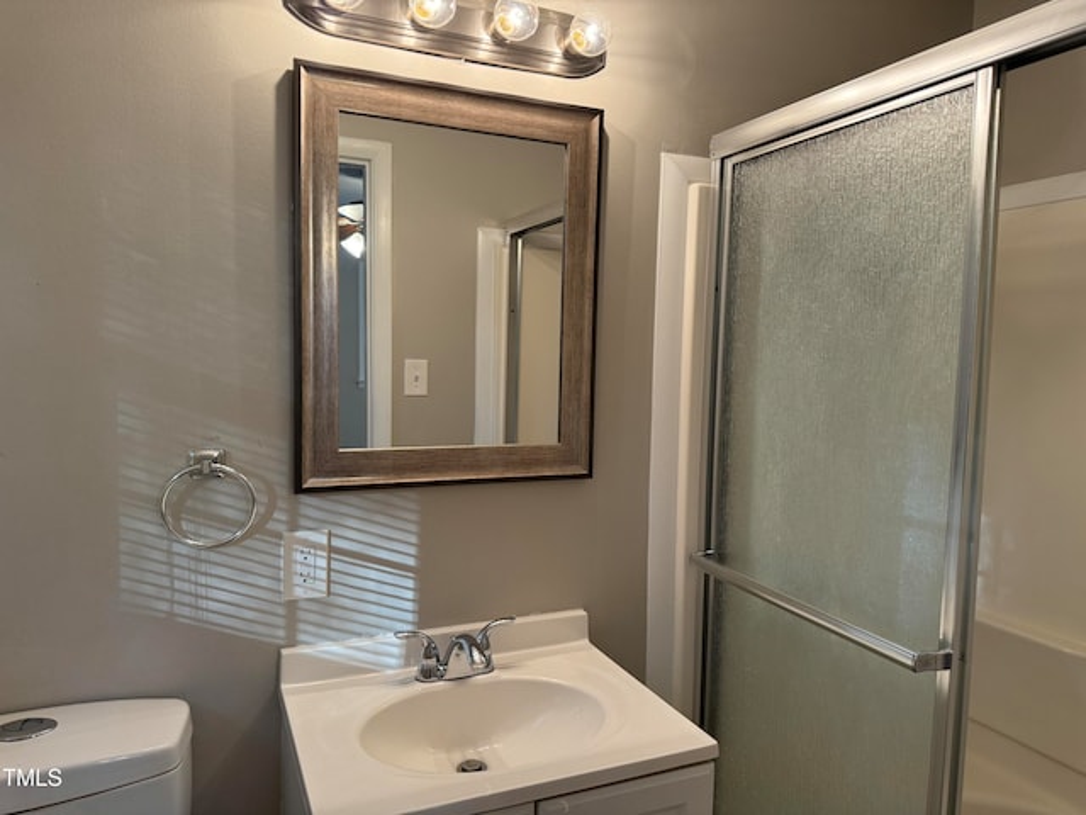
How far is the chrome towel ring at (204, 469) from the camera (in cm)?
135.3
